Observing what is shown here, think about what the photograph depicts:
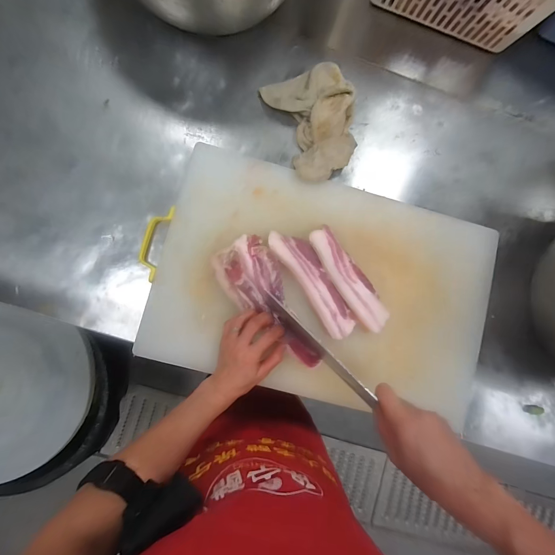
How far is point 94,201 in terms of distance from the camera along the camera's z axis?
1.570ft

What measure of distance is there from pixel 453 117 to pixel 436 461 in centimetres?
57.2

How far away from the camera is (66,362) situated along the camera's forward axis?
0.714m

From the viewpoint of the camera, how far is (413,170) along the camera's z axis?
0.545 m

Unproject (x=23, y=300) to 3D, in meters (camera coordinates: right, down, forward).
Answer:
(-0.394, 0.036, 0.452)

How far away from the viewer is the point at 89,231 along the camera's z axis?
1.539ft

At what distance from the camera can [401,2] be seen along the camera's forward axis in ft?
1.718

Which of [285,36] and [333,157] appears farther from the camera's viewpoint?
[285,36]

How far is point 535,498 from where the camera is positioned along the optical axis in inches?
55.83

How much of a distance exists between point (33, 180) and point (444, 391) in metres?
0.771

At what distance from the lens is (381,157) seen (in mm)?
544

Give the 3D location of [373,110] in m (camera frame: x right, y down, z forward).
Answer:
(0.179, -0.309, 0.542)

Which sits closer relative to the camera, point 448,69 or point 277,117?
point 277,117

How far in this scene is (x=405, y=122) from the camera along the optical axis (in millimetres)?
545

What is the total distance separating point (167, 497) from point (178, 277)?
11.05 inches

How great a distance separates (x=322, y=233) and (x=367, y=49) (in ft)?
1.438

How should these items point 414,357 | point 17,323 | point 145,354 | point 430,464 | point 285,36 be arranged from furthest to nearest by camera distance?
point 17,323 → point 285,36 → point 414,357 → point 145,354 → point 430,464

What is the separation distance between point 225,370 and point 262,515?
185 millimetres

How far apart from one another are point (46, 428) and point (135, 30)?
856 mm

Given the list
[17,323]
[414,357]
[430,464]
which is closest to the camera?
[430,464]

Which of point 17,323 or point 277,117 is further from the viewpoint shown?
point 17,323

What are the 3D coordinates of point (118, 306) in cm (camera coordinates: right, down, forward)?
(-24.8, 4.5, 45.7)

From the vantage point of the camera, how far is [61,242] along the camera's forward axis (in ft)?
1.518
